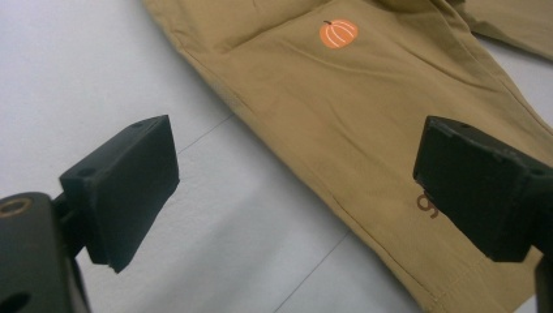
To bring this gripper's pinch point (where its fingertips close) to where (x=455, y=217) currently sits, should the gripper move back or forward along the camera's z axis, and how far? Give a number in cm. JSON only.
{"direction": "back", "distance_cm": 2.8}

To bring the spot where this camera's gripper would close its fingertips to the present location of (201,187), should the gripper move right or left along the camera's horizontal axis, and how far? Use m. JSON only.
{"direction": "left", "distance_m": 0.045}

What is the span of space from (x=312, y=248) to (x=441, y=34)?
16.8cm

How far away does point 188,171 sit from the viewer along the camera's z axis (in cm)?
15.4

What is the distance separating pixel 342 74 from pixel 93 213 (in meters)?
0.163

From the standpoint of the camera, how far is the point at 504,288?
13.2cm

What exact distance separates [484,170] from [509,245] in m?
0.018

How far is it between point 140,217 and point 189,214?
68mm

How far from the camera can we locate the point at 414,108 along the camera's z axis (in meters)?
0.176

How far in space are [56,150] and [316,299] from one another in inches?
6.24

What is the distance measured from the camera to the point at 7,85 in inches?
6.85

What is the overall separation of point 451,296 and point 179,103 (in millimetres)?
177

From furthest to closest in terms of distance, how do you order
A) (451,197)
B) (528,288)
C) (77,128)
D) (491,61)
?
(491,61) > (77,128) > (528,288) > (451,197)

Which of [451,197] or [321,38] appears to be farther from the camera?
[321,38]

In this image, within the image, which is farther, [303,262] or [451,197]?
[303,262]

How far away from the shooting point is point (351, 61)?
18.7cm

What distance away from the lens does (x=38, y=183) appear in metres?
0.147

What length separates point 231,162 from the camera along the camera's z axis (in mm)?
157

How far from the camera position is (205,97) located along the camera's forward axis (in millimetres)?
177

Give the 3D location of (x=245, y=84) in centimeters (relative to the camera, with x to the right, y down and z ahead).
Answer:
(-1.9, -4.6, 17.9)

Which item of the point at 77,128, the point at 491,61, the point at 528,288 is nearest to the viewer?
the point at 528,288

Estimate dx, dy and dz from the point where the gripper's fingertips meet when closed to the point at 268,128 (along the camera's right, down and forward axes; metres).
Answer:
(-0.010, -0.012, 0.057)

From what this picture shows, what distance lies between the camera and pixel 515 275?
135 millimetres

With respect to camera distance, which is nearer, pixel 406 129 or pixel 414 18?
pixel 406 129

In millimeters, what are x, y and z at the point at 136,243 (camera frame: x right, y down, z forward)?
(-38, 23, 76)

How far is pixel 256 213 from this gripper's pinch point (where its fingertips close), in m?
0.052

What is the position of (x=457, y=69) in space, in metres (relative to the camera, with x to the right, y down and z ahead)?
(0.121, -0.059, 0.189)
